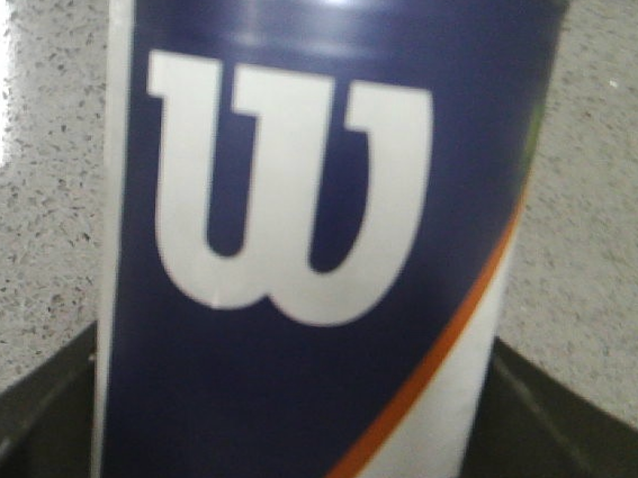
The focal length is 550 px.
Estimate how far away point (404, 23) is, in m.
0.062
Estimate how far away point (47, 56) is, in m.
0.187
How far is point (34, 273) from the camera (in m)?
0.196
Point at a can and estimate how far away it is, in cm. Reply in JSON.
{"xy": [324, 106], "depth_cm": 6.4}
